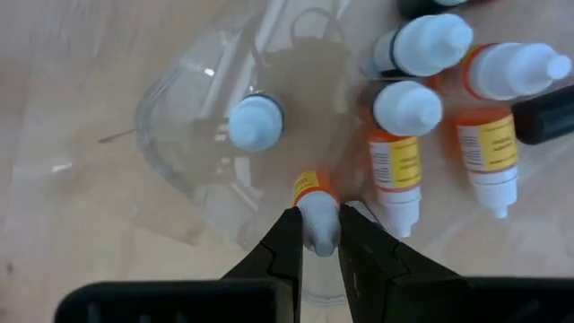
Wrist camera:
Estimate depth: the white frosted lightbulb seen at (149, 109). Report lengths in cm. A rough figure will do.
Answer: not found
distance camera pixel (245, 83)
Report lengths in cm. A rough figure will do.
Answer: 12
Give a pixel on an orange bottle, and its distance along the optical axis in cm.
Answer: (314, 208), 10 cm
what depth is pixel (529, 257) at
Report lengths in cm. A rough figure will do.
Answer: 15
